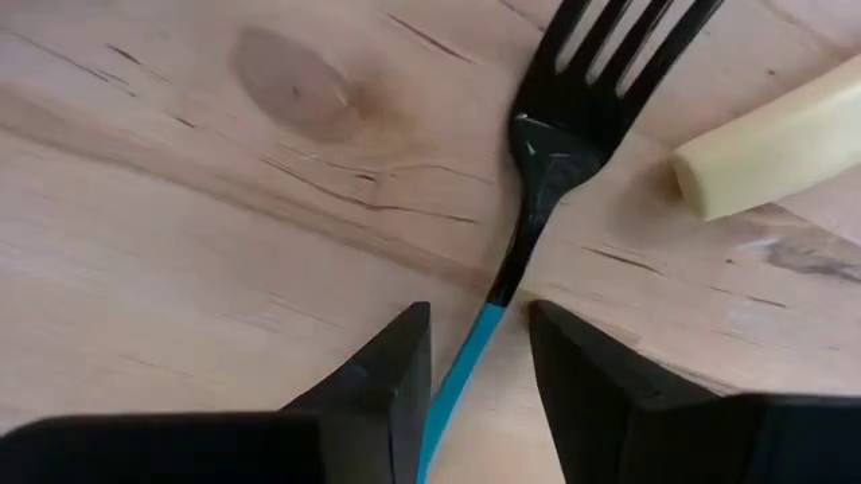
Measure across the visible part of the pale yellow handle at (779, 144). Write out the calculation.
Actual size ≈ 2.0 cm
Edge pixels: (760, 106), (803, 190)
Apparent size = √((803 − 760)² + (190 − 106)²) = 94 px
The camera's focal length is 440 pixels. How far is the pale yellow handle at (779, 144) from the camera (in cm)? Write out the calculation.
Distance from the camera = focal length × actual size / apparent size = 440 × 2.0 / 94 = 9.4 cm
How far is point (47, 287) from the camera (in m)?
0.10
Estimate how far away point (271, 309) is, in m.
0.11
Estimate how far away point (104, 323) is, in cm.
10.5
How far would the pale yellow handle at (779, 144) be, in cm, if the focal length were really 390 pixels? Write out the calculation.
Distance from the camera = focal length × actual size / apparent size = 390 × 2.0 / 94 = 8.3 cm
